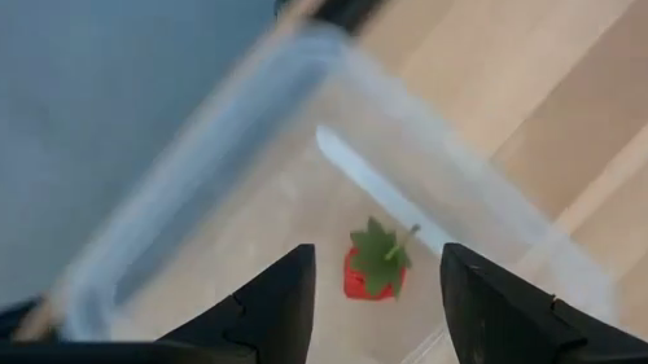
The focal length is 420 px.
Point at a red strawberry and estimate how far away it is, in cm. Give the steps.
Position in the image: (373, 266)
Edges: (369, 300), (385, 228)
Size in the image = sqrt((385 - 369)^2 + (300 - 228)^2) = 74 px
Real size: about 4.1 cm
Distance from the camera = focal length * real size / size in the image = 420 * 4.1 / 74 = 23.3 cm
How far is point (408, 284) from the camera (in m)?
0.232
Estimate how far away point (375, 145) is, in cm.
23.4
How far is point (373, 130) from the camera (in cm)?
23.4
